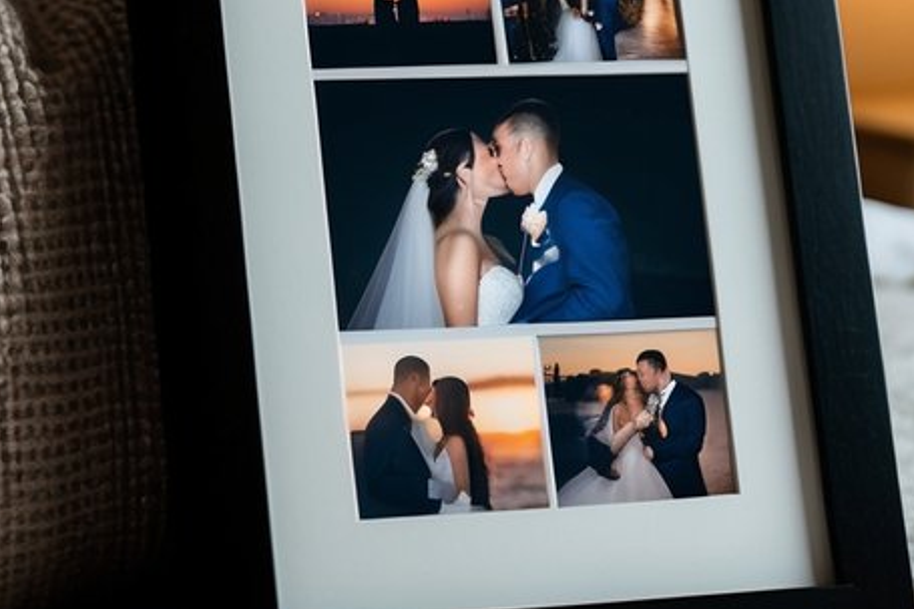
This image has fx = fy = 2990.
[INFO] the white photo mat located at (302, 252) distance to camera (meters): 1.35
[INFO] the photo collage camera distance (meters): 1.39
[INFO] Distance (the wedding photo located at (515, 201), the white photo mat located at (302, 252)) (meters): 0.11
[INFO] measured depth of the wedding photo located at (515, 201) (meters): 1.39
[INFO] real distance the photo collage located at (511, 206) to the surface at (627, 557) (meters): 0.17
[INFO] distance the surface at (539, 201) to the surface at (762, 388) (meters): 0.14
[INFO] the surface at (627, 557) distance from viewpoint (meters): 1.35
